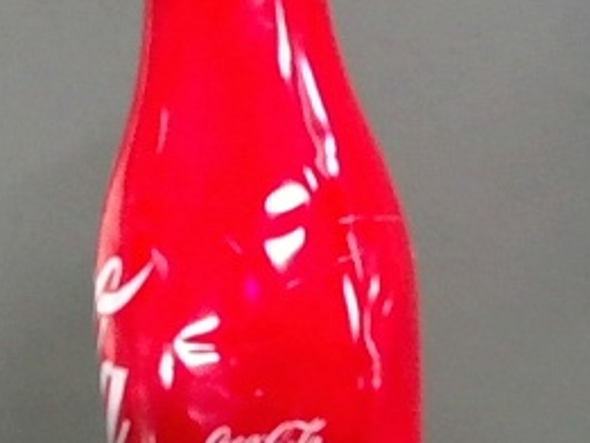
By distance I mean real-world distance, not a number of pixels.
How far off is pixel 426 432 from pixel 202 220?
36.1cm

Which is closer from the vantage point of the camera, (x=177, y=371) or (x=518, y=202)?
(x=177, y=371)

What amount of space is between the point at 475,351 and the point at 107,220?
0.34 metres

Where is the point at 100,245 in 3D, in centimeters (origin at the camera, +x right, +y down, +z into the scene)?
(-2.7, 0.3, 12.5)

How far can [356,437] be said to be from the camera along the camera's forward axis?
0.12 metres

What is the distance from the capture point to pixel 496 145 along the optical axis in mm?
416

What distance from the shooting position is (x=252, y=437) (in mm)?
111

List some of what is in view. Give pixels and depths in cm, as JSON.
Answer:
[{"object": "bottle", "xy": [256, 308], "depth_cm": 11.0}]

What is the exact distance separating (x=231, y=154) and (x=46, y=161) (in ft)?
0.99

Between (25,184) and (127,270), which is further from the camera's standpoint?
(25,184)

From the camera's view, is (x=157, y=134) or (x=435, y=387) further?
(x=435, y=387)

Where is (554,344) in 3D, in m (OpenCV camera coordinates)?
(0.133, 0.063, 0.444)

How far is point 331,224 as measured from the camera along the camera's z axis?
4.48 inches

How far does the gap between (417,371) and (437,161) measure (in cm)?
29.9

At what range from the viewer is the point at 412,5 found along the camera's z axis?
396mm

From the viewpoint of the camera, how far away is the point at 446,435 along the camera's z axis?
44.9cm

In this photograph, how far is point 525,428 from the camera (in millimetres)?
454

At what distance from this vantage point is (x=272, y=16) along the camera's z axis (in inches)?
4.58
